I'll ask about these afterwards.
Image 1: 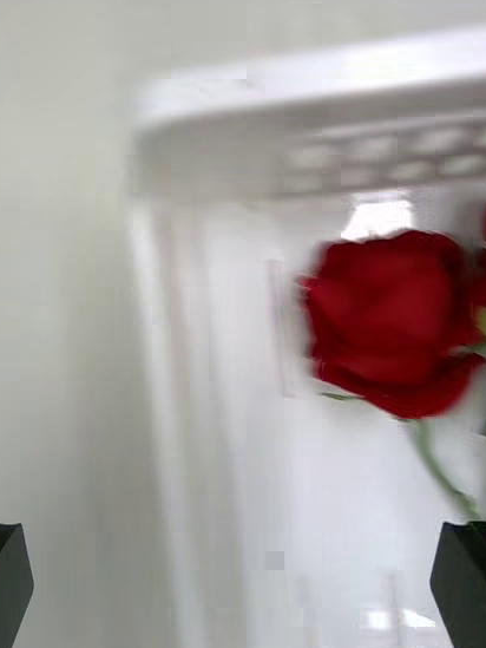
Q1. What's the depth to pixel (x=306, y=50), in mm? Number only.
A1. 247

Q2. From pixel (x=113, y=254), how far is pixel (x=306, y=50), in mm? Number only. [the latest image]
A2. 155

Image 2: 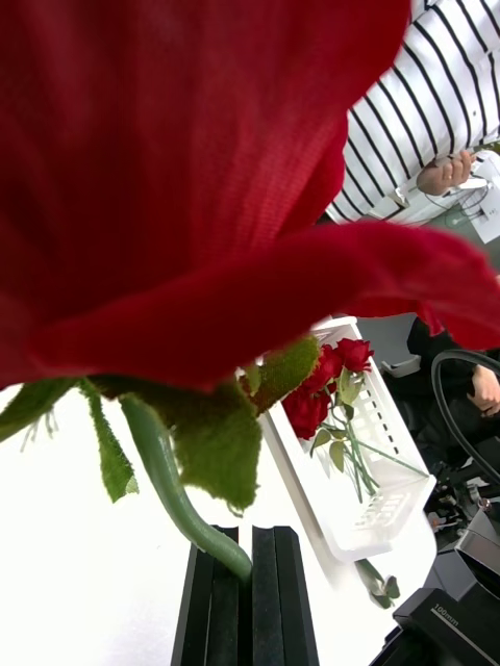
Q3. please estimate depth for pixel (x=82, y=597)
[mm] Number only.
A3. 379

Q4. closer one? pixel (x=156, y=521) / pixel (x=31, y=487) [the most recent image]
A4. pixel (x=31, y=487)

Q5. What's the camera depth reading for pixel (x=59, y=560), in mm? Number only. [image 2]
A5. 379

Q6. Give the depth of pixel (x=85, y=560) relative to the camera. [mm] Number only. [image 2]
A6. 395

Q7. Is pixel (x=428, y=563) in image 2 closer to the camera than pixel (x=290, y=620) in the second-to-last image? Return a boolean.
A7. false

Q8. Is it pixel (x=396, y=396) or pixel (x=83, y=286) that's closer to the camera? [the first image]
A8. pixel (x=396, y=396)

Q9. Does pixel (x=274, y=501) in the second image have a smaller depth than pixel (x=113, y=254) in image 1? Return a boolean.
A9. false

